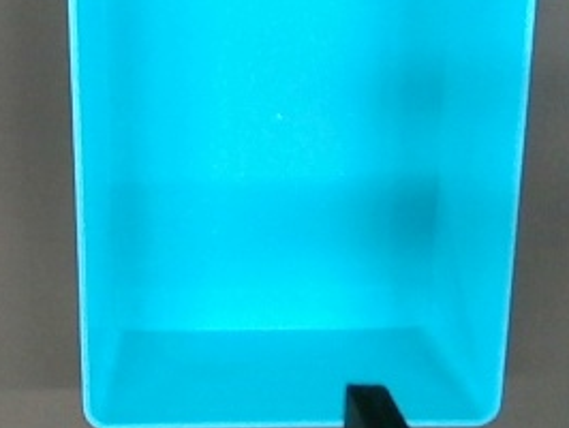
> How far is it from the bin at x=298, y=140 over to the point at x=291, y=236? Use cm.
6.2 centimetres
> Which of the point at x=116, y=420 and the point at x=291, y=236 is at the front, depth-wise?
the point at x=116, y=420
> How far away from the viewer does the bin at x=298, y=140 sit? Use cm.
51.4 centimetres
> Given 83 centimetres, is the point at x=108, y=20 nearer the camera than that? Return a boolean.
true
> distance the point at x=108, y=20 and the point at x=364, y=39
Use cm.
15.2 centimetres
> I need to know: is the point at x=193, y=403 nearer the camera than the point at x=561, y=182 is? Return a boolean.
true
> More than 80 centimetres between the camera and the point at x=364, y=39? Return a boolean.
false
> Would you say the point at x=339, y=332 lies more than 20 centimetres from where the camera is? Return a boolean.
true
